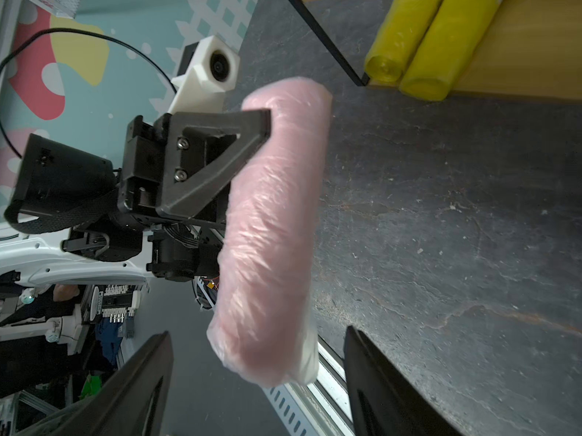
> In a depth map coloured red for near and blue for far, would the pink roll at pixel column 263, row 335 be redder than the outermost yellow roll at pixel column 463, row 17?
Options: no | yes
yes
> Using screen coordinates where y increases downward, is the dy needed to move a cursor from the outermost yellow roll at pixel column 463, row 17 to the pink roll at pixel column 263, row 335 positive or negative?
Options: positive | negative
positive
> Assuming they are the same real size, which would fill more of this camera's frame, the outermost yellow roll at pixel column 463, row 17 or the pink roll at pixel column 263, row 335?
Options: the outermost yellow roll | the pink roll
the pink roll
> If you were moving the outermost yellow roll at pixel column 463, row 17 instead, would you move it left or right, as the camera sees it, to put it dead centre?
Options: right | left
left
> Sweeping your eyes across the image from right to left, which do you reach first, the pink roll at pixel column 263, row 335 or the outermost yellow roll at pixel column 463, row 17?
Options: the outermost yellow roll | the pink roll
the outermost yellow roll
